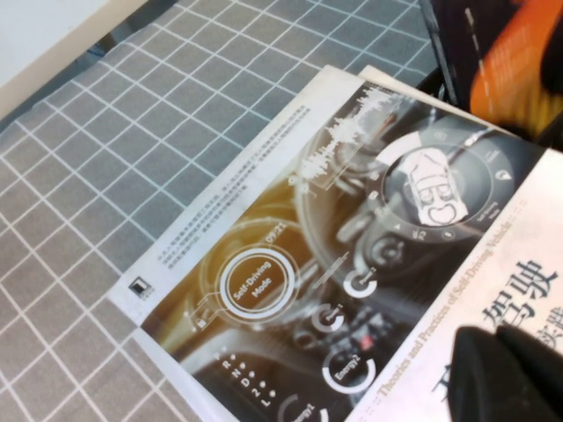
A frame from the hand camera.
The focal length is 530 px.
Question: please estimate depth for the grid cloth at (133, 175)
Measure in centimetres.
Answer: Roughly 50.6 cm from the viewpoint.

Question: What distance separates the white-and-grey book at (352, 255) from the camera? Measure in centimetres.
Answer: Close to 25.7 cm.

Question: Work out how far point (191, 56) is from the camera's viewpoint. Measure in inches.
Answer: 23.0 in, roughly.

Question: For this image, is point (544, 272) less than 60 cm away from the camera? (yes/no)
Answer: yes

